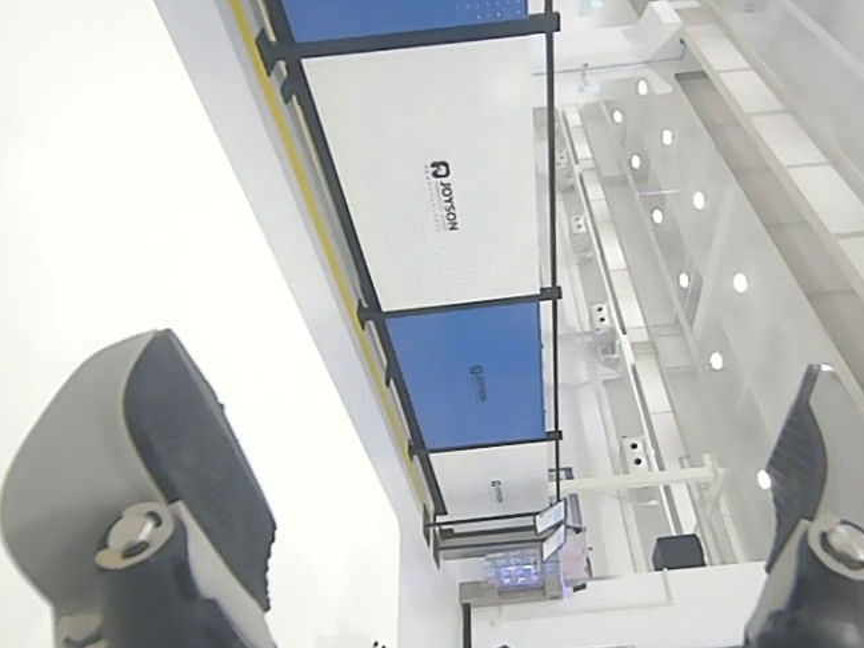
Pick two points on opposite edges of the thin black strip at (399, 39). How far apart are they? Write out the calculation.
True size ≈ 105.6 cm
Edges: (273, 55), (560, 21)
Apparent size = √((560 - 273)² + (55 - 21)²) = 289 px
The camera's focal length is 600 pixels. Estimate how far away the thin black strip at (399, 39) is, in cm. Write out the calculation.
Depth = focal length × true size / apparent size = 600 × 105.6 / 289 = 219.2 cm
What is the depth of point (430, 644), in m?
3.444
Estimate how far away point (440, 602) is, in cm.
381.6
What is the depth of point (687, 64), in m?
5.619
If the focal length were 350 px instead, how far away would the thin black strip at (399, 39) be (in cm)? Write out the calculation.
Depth = focal length × true size / apparent size = 350 × 105.6 / 289 = 127.9 cm
